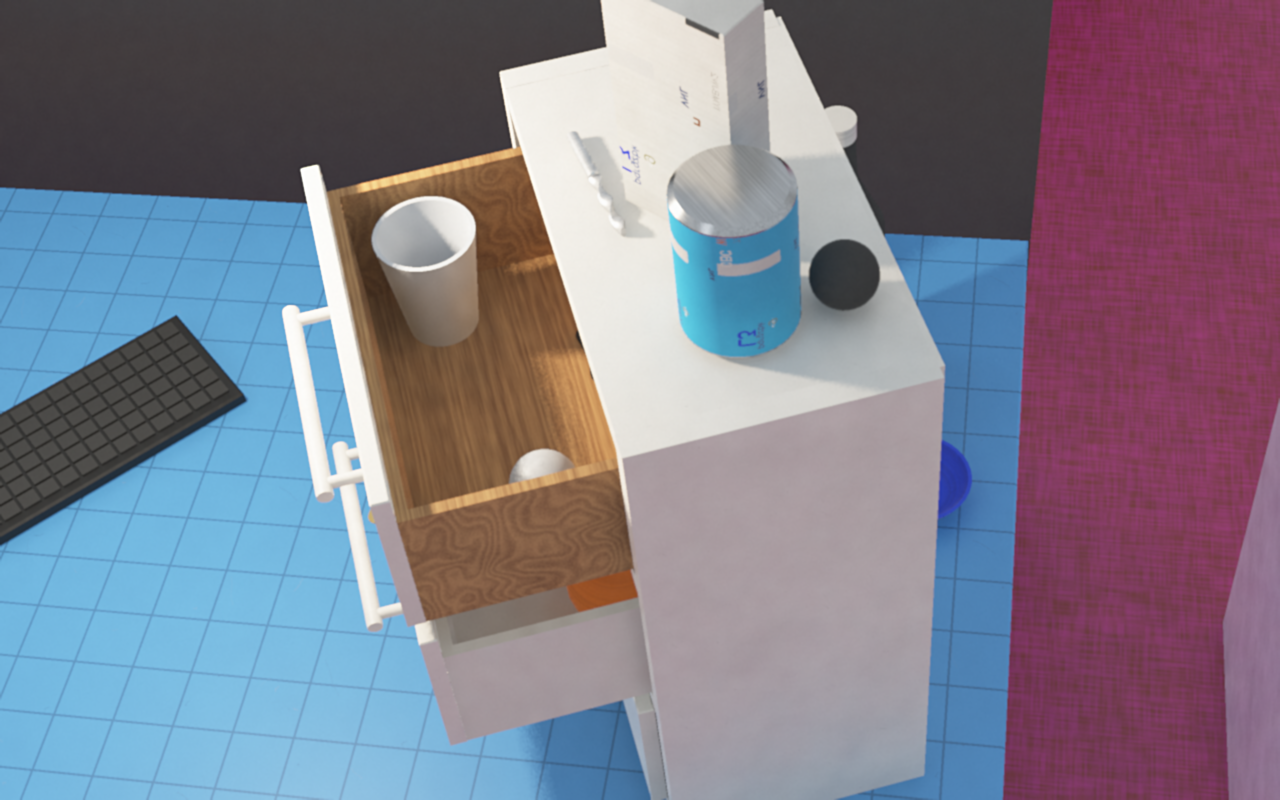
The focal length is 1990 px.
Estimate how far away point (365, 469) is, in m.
1.175
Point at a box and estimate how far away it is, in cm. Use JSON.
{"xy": [684, 85], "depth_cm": 115.0}
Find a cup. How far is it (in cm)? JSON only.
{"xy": [435, 289], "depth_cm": 134.9}
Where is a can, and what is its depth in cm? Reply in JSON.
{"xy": [736, 250], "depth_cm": 110.5}
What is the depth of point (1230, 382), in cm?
252.8
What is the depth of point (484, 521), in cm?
119.8
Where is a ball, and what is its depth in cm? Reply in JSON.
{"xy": [844, 274], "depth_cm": 116.5}
